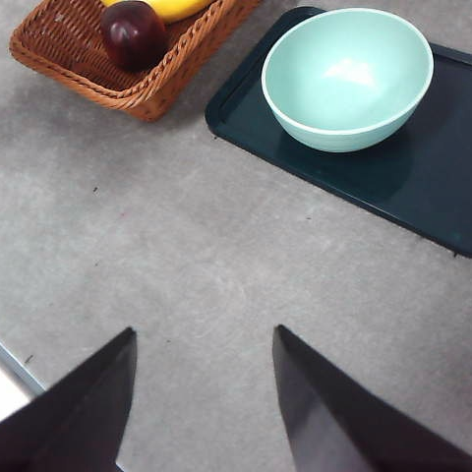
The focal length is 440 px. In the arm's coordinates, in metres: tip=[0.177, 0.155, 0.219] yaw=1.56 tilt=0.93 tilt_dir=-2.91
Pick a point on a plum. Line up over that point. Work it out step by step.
Plum: pixel (133, 32)
Going straight down, the gripper lands at: (294, 425)
Gap right in the image ≈ -0.106 m
Gap up in the image ≈ 0.328 m
Image right, in the arm's axes = (cos(yaw), sin(yaw)) = (cos(1.56), sin(1.56)) = (0.011, 1.000)
Image up, in the arm's axes = (-sin(yaw), cos(yaw)) = (-1.000, 0.011)
Move = gap right × image right + gap up × image up = -0.106 × (0.011, 1.000) + 0.328 × (-1.000, 0.011) = (-0.329, -0.102) m
Goal = tip + move = (0.177, 0.155) + (-0.329, -0.102) = (-0.152, 0.053) m
Distance to move = √((-0.329)² + (-0.102)²) = 0.344 m
Lined up already (within 0.02 m)? 0.344 ≥ 0.02, so no
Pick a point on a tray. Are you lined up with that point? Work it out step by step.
Tray: pixel (441, 188)
Going straight down, the gripper lands at: (294, 425)
Gap right in the image ≈ 0.122 m
Gap up in the image ≈ 0.158 m
Image right, in the arm's axes = (cos(yaw), sin(yaw)) = (cos(1.56), sin(1.56)) = (0.011, 1.000)
Image up, in the arm's axes = (-sin(yaw), cos(yaw)) = (-1.000, 0.011)
Move = gap right × image right + gap up × image up = 0.122 × (0.011, 1.000) + 0.158 × (-1.000, 0.011) = (-0.157, 0.124) m
Goal = tip + move = (0.177, 0.155) + (-0.157, 0.124) = (0.020, 0.279) m
Distance to move = √((-0.157)² + 0.124²) = 0.200 m
Lined up (within 0.02 m)? 0.200 ≥ 0.02, so no
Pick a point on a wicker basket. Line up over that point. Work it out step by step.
Wicker basket: pixel (78, 54)
Going straight down, the gripper lands at: (294, 425)
Gap right in the image ≈ -0.192 m
Gap up in the image ≈ 0.373 m
Image right, in the arm's axes = (cos(yaw), sin(yaw)) = (cos(1.56), sin(1.56)) = (0.011, 1.000)
Image up, in the arm's axes = (-sin(yaw), cos(yaw)) = (-1.000, 0.011)
Move = gap right × image right + gap up × image up = -0.192 × (0.011, 1.000) + 0.373 × (-1.000, 0.011) = (-0.375, -0.188) m
Goal = tip + move = (0.177, 0.155) + (-0.375, -0.188) = (-0.198, -0.033) m
Distance to move = √((-0.375)² + (-0.188)²) = 0.419 m
Lined up already (within 0.02 m)? 0.419 ≥ 0.02, so no
